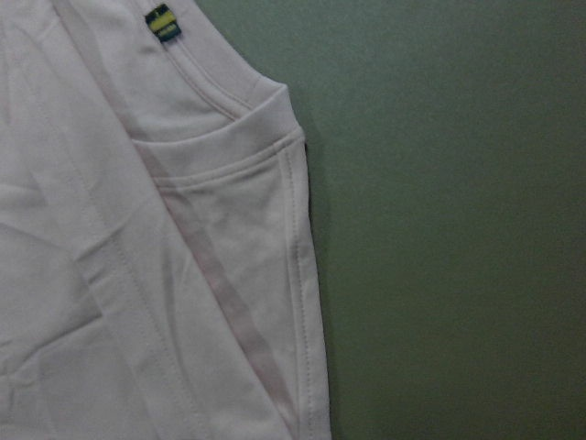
Prompt: Can you tell how far the spot at pixel [542, 82] is from the camera? Answer in meters. Tell me briefly.
Response: Roughly 0.168 metres.

Prompt: The spot at pixel [42, 189] is how far from the camera? Answer in meters. Tell me briefly.
Response: 0.198 metres, roughly.

Prompt: Work out how far the spot at pixel [367, 131] is from the spot at pixel [109, 184]. Answer in meters. Tell me briefly.
Response: approx 0.118 metres

Prompt: What distance separates the spot at pixel [542, 82] from the spot at pixel [42, 189]? Answer in meters. Tell me briefly.
Response: Around 0.223 metres, point to point.

Prompt: distance camera the spot at pixel [109, 184]
Answer in meters. Tell me briefly.
Response: Looks like 0.193 metres.

Prompt: how far away is the spot at pixel [70, 384] from the spot at pixel [340, 413]
Answer in meters. Tell me briefly.
Response: I'd say 0.122 metres.

Prompt: Less than 0.28 metres between the lens and the spot at pixel [70, 384]?
Response: yes

